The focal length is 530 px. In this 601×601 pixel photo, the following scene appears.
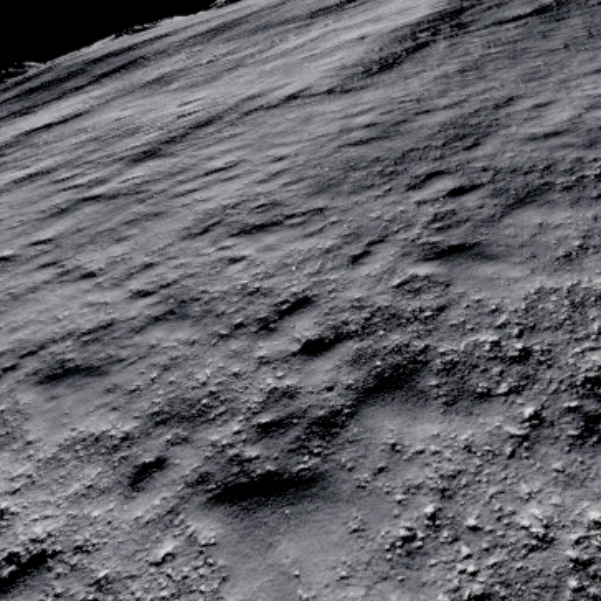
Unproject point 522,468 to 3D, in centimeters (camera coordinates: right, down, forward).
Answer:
(188, 138, 459)

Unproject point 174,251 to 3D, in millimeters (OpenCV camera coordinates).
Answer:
(-2480, -1018, 10508)

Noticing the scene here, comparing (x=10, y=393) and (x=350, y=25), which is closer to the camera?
(x=10, y=393)

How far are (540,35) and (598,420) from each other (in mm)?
15040

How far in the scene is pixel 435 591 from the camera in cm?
409

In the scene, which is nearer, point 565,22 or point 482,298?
point 482,298

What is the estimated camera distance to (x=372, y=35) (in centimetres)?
2352

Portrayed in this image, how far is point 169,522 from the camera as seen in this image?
5.34 metres

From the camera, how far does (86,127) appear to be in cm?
3004

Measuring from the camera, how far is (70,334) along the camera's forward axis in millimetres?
9020

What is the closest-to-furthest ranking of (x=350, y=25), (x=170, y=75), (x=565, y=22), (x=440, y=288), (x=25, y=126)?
1. (x=440, y=288)
2. (x=565, y=22)
3. (x=350, y=25)
4. (x=170, y=75)
5. (x=25, y=126)

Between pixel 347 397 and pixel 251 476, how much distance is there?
1.25 meters

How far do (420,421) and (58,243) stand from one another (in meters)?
11.1

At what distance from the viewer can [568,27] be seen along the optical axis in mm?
15195

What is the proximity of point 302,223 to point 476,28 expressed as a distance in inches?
551

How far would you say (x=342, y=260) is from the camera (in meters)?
8.16

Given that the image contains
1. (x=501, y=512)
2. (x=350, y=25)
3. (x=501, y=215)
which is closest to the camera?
(x=501, y=512)

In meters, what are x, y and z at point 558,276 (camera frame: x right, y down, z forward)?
(3.15, -0.32, 6.30)

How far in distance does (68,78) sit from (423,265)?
6781 cm

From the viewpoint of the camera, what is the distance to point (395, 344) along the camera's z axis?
6258 mm

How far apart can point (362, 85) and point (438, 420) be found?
47.6 feet

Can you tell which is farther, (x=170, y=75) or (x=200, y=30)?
(x=200, y=30)

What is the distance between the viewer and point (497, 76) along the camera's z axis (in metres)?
13.5
